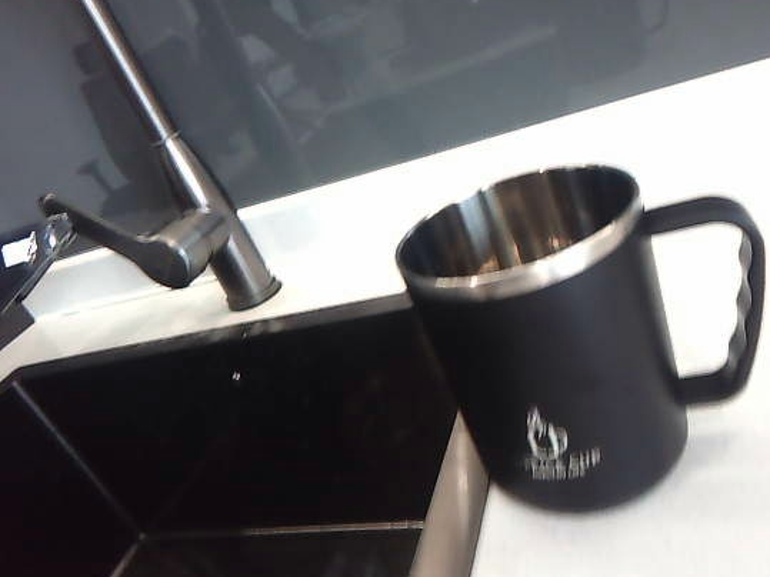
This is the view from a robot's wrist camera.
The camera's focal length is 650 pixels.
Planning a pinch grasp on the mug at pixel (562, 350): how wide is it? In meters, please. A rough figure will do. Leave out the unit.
0.11
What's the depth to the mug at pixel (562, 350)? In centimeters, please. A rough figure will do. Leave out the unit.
20
